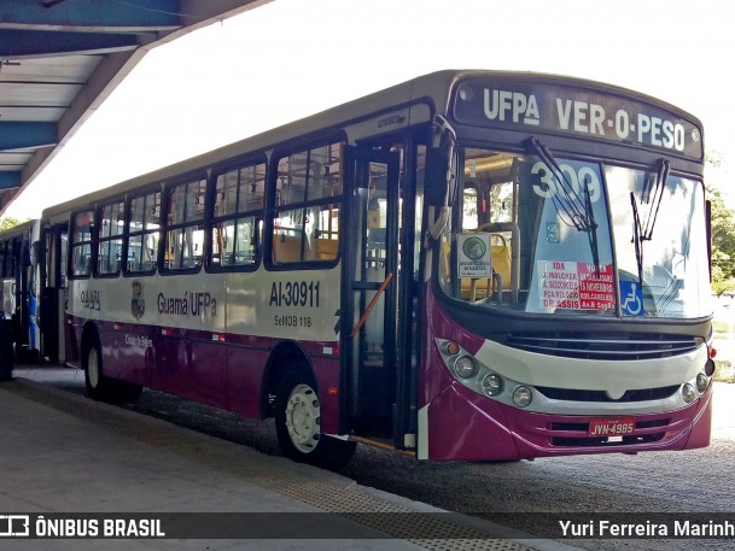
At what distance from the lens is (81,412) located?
11.3m

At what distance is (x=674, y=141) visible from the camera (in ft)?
25.1

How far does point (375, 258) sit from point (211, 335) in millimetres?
3062

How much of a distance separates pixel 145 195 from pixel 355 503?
6611 mm

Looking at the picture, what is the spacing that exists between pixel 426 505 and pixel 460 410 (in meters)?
0.70

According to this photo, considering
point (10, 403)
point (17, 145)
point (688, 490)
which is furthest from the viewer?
point (17, 145)

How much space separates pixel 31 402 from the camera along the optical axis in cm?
1240

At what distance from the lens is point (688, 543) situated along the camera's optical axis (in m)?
6.36

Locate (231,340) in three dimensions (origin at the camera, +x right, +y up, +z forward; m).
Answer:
(-1.39, -0.66, 9.63)

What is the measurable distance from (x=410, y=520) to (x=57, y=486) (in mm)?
2843

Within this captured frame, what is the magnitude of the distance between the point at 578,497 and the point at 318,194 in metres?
3.32

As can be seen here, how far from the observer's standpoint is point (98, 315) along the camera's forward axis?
13.7m

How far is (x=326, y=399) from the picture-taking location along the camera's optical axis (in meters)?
7.86

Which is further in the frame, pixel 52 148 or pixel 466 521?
pixel 52 148

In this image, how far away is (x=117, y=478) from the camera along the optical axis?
7556 mm

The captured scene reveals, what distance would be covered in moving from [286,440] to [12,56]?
11616mm

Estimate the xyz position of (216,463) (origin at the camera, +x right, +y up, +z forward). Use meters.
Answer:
(-1.29, -1.61, 8.09)

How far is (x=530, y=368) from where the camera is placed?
21.9 feet

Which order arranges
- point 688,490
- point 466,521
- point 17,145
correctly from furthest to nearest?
point 17,145 → point 688,490 → point 466,521

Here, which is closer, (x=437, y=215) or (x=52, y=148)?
(x=437, y=215)

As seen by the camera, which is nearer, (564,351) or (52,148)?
(564,351)

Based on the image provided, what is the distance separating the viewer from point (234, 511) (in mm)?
6419

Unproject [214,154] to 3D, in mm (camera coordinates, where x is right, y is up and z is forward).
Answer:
(-1658, 1306, 10228)
